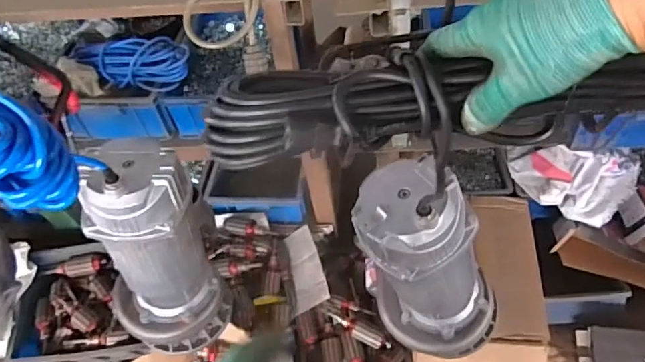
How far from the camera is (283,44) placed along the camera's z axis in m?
1.052

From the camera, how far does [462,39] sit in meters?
0.348

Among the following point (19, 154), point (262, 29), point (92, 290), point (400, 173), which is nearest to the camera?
point (19, 154)

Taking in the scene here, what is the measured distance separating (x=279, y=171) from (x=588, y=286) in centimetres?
97.4

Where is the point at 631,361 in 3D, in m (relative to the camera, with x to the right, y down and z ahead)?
(0.759, 0.442, 1.227)

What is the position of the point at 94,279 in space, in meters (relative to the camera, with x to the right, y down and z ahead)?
(-0.637, 0.274, 1.464)

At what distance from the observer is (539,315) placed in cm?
125.3

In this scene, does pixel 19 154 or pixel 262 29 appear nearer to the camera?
pixel 19 154

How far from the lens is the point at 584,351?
1.281 metres

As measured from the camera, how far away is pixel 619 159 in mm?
1327

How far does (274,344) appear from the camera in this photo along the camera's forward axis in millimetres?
502

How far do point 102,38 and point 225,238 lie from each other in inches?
26.26

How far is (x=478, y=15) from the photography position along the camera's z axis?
0.331m

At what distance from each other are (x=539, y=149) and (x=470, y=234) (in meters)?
0.866

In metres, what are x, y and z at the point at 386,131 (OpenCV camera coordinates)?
(0.046, -0.036, 0.365)

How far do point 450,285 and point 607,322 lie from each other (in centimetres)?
100.6

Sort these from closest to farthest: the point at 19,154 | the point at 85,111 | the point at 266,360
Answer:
1. the point at 19,154
2. the point at 266,360
3. the point at 85,111

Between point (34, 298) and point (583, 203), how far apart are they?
1.514 metres

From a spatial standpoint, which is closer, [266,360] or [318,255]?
[266,360]

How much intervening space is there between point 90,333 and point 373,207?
3.561 ft

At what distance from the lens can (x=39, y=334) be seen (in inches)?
55.26

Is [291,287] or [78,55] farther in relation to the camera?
[291,287]

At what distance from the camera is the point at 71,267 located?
1.480m
